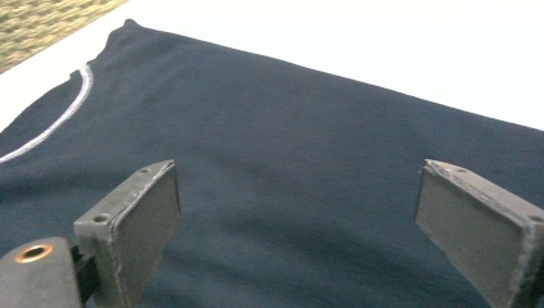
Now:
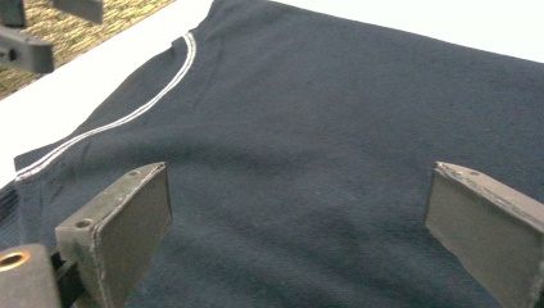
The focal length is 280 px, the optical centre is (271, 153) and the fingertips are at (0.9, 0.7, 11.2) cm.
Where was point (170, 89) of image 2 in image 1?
[64, 120]
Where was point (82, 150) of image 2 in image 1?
out of view
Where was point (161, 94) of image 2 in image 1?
[55, 126]
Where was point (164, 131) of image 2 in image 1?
[53, 162]
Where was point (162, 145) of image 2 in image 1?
[49, 175]
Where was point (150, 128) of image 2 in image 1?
[40, 160]
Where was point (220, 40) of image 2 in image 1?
[114, 70]
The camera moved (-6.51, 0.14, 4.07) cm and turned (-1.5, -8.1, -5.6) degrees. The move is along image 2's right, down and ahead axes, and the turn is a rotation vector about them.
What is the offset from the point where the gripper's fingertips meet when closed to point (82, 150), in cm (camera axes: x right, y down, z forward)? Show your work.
Match in image 1: out of view, so can't triangulate
Estimated depth ≈ 19.8 cm
Right of the camera = (x - centre x) × depth / focal length = (82 - 271) × 19.8 / 280 = -13.4 cm
Down from the camera = (y - centre y) × depth / focal length = (150 - 153) × 19.8 / 280 = -0.2 cm
From the fingertips = (right, down, depth) - fingertips = (-13.4, -0.2, 19.8) - (0.9, 0.7, 11.2) = (-14.3, -0.9, 8.6) cm
Between the fingers? no
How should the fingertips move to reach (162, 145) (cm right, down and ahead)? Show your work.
Match in image 1: (49, 175)
Lens distortion: small
Without the rotation = (49, 175) rotated by (1.5, 8.1, 5.6) degrees = (107, 148)
Disparity in x = 107 - 162 = -55 px
Pixels from centre = 107 - 271 = -164 px
Depth = (focal length × move right - pixels from centre × move ahead) / disparity = (280 × (-6.51) - (-164) × 4.07) / (-55) = (-1822.8 - (-667.48)) / (-55) = -1155.32 / (-55) = 21.0 cm
Right of the camera = (x - centre x) × depth / focal length = (162 - 271) × 21.0 / 280 = -8.2 cm
Down from the camera = (y - centre y) × depth / focal length = (145 - 153) × 21.0 / 280 = -0.6 cm
From the fingertips = (right, down, depth) - fingertips = (-8.2, -0.6, 21.0) - (0.9, 0.7, 11.2) = (-9.1, -1.3, 9.8) cm
Between the fingers? no
